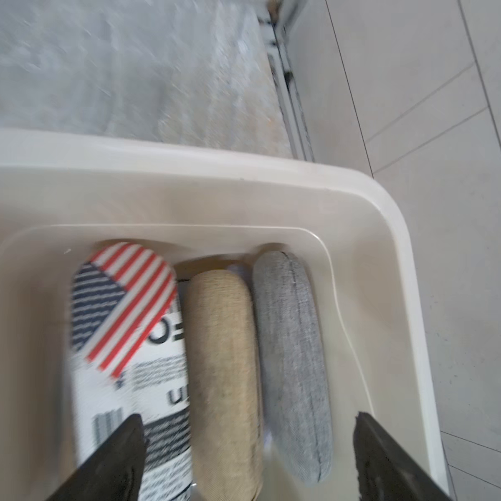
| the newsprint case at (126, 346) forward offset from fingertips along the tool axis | 5.7cm. |
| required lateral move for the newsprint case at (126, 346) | Left. |
